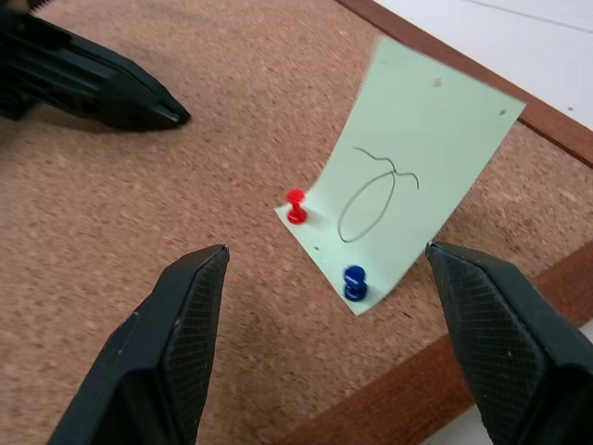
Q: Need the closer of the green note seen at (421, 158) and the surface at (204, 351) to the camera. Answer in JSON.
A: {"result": "surface at (204, 351)"}
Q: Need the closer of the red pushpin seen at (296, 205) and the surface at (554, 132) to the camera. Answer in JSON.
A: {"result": "red pushpin seen at (296, 205)"}
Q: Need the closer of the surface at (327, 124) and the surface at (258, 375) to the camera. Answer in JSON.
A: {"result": "surface at (258, 375)"}
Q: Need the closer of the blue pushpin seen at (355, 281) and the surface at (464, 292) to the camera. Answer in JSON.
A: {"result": "surface at (464, 292)"}
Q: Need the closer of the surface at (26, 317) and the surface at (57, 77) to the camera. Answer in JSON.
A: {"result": "surface at (26, 317)"}
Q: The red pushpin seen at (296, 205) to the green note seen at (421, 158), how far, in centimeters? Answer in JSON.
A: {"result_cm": 4.4}
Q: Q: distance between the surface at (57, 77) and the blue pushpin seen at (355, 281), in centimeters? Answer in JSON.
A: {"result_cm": 14.6}
